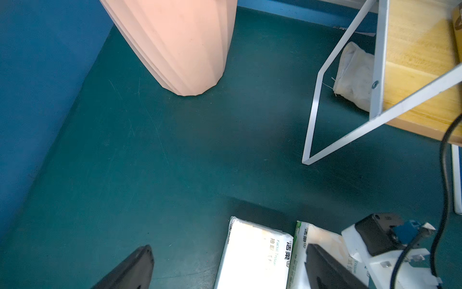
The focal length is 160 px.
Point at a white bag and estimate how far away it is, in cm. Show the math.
Pixel: (355, 77)
Edges: (350, 101), (363, 50)
Span in pixels = √((363 − 350)² + (101 − 50)²) = 53 px
Real span ≈ 11.1 cm
Depth = focal length × real span ÷ span in pixels = 160 × 11.1 ÷ 53 = 33.5 cm
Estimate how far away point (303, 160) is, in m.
0.293
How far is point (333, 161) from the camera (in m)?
0.297
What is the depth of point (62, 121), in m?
0.299
